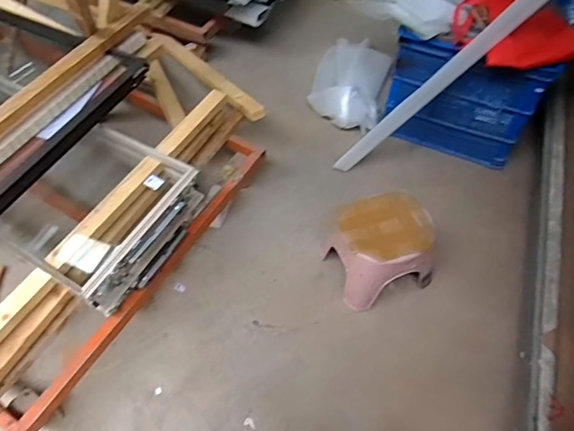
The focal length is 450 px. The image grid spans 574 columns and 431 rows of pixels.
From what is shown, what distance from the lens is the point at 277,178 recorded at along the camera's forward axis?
1.792m

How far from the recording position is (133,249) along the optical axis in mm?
1190

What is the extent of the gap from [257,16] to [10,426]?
1.850 metres

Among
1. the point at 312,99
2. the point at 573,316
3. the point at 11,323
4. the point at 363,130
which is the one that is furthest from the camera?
the point at 312,99

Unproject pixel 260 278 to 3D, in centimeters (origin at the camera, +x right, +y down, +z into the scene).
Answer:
(-10.4, 24.0, 168.8)

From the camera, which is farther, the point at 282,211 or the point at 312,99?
the point at 312,99

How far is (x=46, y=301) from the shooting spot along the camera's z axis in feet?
3.946

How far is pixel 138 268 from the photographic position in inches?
50.23

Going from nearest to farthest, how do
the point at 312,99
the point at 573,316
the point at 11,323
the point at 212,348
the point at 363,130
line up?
the point at 11,323, the point at 573,316, the point at 212,348, the point at 363,130, the point at 312,99

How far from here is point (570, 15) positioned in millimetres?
1681

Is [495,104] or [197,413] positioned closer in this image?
[197,413]

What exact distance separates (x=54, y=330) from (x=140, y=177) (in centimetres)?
50.5

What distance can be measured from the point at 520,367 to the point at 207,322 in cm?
105.2

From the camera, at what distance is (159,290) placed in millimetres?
1538

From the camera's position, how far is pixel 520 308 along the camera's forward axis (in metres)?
1.528

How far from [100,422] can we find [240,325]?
534 mm

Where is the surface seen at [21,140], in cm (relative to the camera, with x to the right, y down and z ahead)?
(-76.8, -21.6, 124.3)

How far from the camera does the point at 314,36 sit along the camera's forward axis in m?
2.441

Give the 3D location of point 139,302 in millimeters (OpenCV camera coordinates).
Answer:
(-477, 280, 1412)

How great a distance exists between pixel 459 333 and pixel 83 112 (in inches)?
57.77

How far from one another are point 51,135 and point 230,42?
4.312 feet

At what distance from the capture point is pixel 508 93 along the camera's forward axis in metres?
1.637
